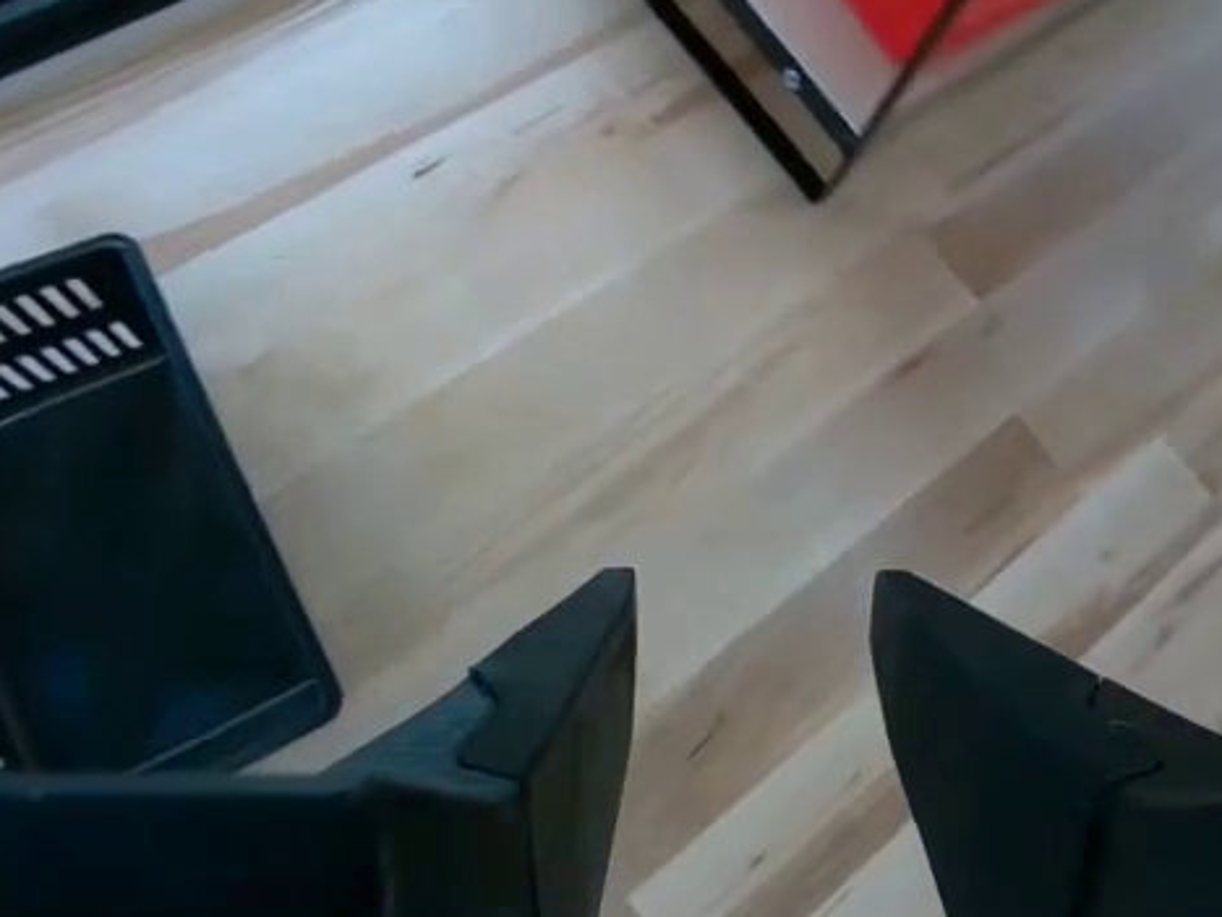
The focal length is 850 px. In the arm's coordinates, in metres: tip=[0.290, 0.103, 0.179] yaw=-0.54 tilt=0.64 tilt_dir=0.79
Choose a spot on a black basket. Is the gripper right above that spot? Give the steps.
Black basket: at (87, 638)
Going straight down, the gripper lands at: (625, 666)
Error right in the picture ≈ -0.173 m
Error up in the picture ≈ 0.007 m
Picture right, in the arm's axes = (cos(yaw), sin(yaw)) = (cos(-0.54), sin(-0.54)) = (0.858, -0.514)
Picture up, in the arm's axes = (-sin(yaw), cos(yaw)) = (0.514, 0.858)
Move = error right * picture right + error up * picture up = -0.173 * (0.858, -0.514) + 0.007 * (0.514, 0.858) = (-0.145, 0.095) m
New position = tip + move = (0.290, 0.103) + (-0.145, 0.095) = (0.145, 0.198) m
Distance to move = sqrt((-0.145)^2 + 0.095^2) = 0.173 m
Lined up (within 0.02 m)? 0.173 >= 0.02, so no
